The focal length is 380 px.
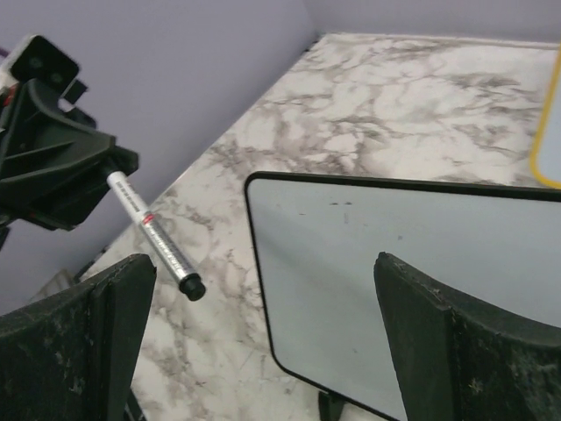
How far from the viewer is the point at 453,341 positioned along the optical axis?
89 mm

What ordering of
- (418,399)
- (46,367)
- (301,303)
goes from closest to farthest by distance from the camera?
1. (46,367)
2. (418,399)
3. (301,303)

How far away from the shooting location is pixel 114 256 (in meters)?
0.679

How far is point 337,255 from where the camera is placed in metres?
0.293

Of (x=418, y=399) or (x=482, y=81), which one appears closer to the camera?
(x=418, y=399)

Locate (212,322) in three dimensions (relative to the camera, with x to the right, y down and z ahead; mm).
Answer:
(-89, 146, 494)

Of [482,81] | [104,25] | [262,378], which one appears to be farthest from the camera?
[104,25]

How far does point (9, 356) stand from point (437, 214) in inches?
8.75

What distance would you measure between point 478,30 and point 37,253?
0.840 metres

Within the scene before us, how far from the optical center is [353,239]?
278 millimetres

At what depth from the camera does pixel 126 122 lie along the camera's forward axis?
694 millimetres

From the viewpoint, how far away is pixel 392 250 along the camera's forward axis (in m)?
0.261

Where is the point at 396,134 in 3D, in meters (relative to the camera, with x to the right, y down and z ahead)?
(0.166, -0.109, 0.547)

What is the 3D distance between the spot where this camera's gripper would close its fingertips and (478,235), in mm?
141

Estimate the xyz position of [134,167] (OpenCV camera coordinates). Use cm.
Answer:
(-8.9, -2.6, 23.1)

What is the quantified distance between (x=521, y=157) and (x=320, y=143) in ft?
0.914

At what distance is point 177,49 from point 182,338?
0.512 meters

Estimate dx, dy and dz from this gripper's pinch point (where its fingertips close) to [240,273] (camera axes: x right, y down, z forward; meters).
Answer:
(-0.048, 0.066, 0.373)

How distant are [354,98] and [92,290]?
60.6cm

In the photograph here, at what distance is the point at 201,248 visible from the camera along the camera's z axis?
587mm

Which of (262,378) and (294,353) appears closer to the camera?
(294,353)

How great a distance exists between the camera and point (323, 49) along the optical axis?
2.582 feet

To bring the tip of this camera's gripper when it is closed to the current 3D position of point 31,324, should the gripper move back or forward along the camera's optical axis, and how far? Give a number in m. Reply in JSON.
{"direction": "back", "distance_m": 0.074}

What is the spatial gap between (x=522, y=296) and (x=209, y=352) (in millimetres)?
362

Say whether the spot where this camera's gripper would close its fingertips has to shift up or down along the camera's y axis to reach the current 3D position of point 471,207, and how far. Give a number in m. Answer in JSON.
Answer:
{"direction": "up", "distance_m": 0.022}

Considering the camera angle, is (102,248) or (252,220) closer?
(252,220)

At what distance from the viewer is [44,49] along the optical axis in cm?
30.0
